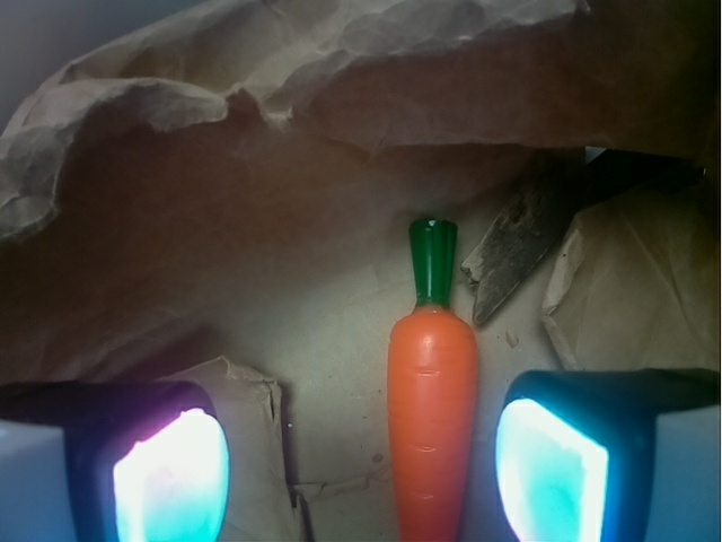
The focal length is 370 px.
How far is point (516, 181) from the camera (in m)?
0.14
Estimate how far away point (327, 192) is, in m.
0.13
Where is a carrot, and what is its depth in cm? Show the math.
Location: (432, 347)
Edges: (388, 381), (476, 381)
Size in the image = 476 − 388 = 88 px
Actual size ≈ 2.8 cm
Depth = focal length × actual size / size in the image = 370 × 2.8 / 88 = 11.8 cm
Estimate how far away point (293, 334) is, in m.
0.14
